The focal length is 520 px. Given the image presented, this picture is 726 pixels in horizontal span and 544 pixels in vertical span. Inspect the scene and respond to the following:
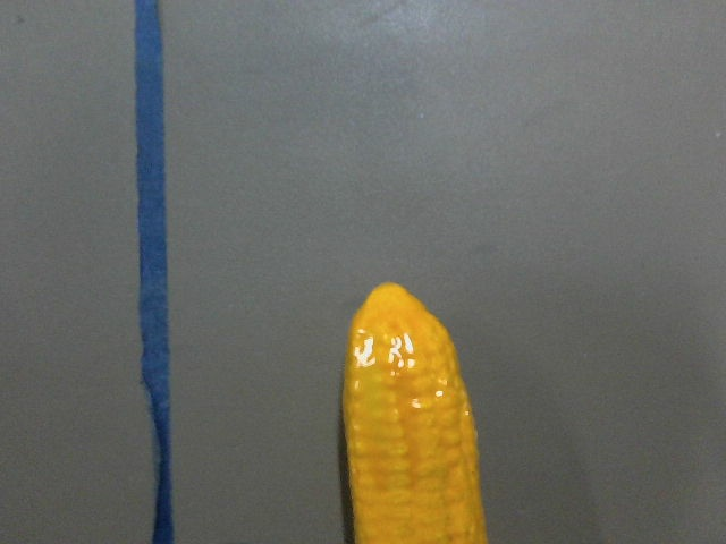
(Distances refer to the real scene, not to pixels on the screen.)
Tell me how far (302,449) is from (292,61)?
136mm

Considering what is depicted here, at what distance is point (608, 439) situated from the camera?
18.3cm

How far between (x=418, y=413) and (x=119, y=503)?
113 mm

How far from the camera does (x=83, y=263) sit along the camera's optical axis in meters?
0.182

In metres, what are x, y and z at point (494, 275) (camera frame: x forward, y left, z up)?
(0.185, -0.046, -0.002)

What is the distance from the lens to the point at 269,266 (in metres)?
0.183

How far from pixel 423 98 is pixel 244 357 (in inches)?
4.38

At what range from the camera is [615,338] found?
7.26 inches

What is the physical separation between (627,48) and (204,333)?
182 millimetres

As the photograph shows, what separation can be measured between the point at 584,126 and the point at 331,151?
91mm

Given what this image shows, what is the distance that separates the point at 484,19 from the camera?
0.189 meters

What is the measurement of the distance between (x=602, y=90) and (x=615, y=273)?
0.217 feet

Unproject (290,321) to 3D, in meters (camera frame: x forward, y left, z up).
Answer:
(0.183, 0.026, -0.018)

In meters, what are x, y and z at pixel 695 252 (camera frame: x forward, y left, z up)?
(0.186, -0.118, 0.006)

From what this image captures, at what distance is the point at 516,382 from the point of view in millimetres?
183

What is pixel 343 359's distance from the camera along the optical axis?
183 mm

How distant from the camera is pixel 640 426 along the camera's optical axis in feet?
0.602

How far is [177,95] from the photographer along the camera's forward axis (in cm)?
18.5
